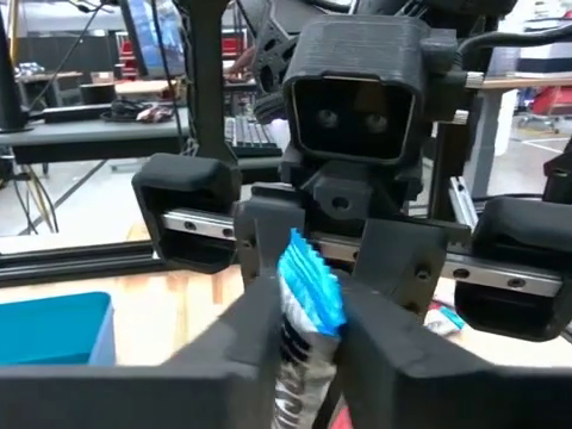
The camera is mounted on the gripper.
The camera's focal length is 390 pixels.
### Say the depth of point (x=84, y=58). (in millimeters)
About 4383 millimeters from the camera.

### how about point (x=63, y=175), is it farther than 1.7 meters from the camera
Yep.

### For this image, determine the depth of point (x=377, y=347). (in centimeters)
About 6.6 centimeters from the camera.

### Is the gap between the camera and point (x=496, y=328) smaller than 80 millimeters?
Nope.

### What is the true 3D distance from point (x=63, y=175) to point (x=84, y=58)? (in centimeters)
roughly 156.5 centimeters

